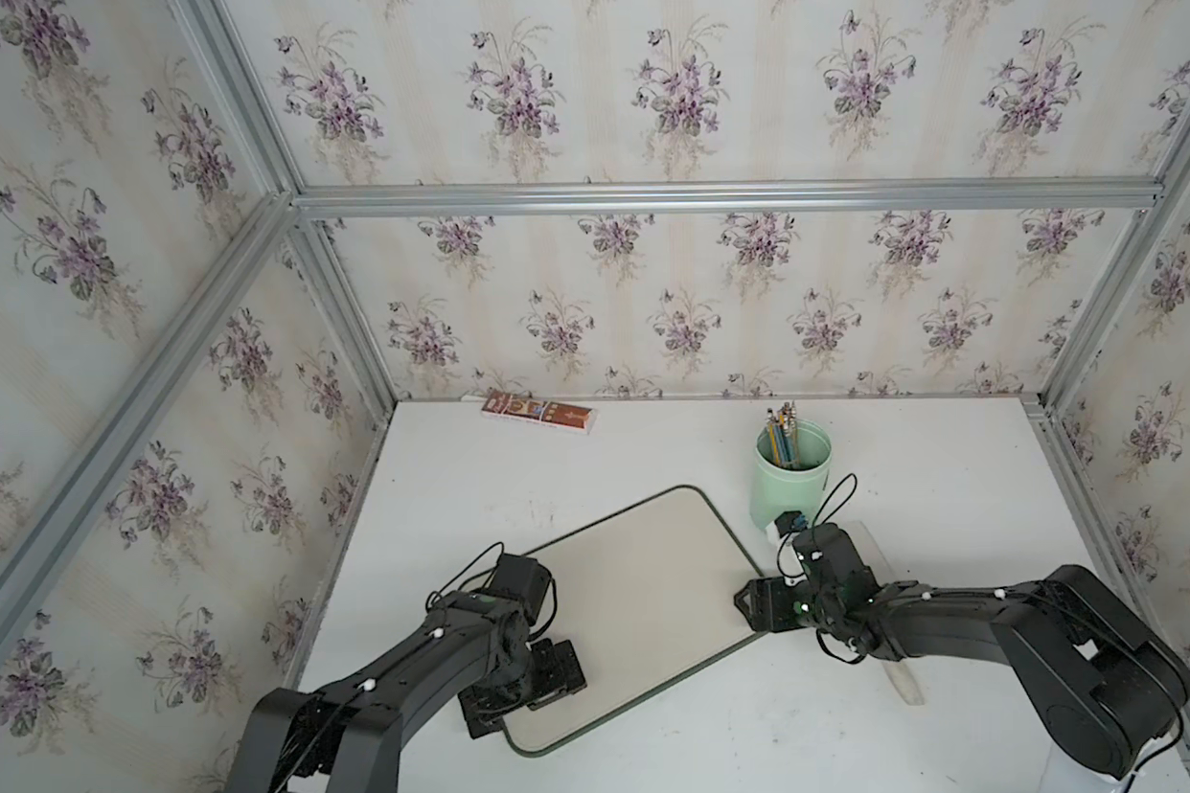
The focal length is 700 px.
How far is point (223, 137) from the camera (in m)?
0.846
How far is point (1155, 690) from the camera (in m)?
0.495
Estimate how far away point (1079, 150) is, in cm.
95.3
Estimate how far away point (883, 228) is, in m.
1.046
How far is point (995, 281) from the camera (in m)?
1.111
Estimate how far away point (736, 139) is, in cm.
94.2
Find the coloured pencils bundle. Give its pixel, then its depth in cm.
(782, 427), 95.3 cm
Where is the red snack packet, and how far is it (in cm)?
(553, 414), 120.0 cm
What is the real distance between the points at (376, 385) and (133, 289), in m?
0.486
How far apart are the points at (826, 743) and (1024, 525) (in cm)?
47.6
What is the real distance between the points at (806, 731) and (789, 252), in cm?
68.8
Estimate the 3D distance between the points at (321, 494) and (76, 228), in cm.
49.5
